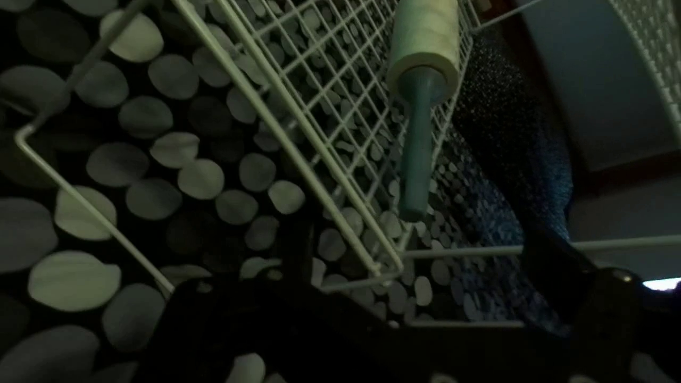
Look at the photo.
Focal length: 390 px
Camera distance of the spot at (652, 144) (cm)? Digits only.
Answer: 158
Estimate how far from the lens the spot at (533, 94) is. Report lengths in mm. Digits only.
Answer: 1083
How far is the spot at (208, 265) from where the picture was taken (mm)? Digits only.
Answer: 349
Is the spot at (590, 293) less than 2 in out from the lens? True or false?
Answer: false
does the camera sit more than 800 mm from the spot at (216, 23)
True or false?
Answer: false
